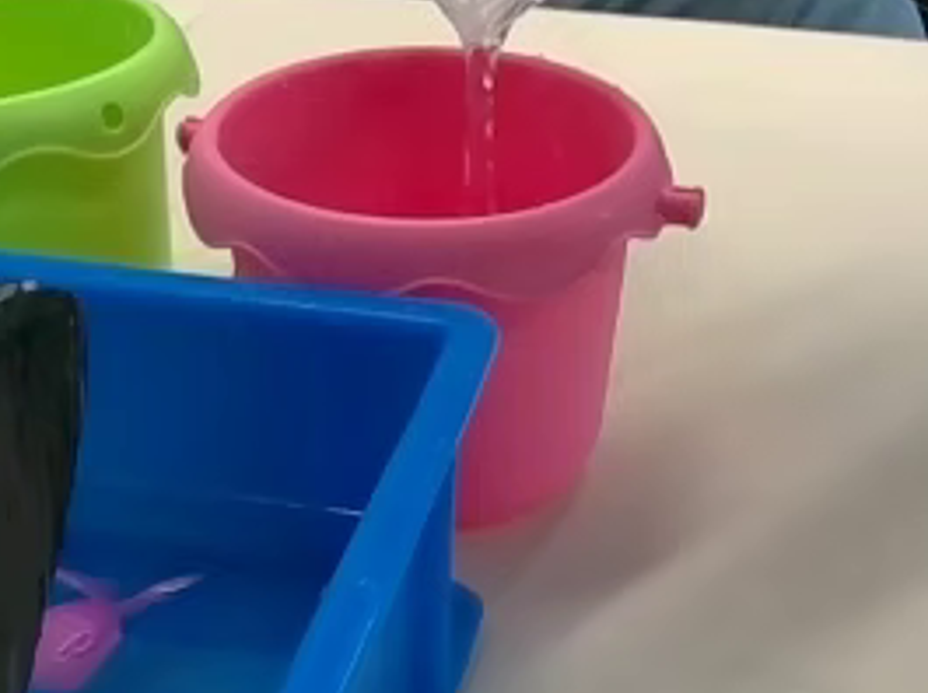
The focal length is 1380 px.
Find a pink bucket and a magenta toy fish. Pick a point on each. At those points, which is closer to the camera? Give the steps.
Pink bucket: at (327, 166), depth ~ 35.7 cm
Magenta toy fish: at (78, 638), depth ~ 27.6 cm
Compare the depths: 27.6 < 35.7
Closer to the camera: magenta toy fish
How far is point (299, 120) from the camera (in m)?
0.349
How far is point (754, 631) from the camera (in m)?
0.305
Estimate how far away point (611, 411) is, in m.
0.376
